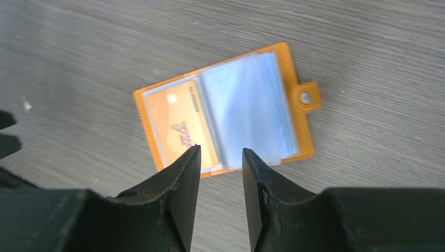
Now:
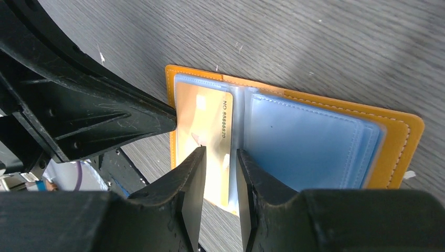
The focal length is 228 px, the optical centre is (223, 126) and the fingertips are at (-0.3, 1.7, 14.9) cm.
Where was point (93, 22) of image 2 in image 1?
[19, 78]
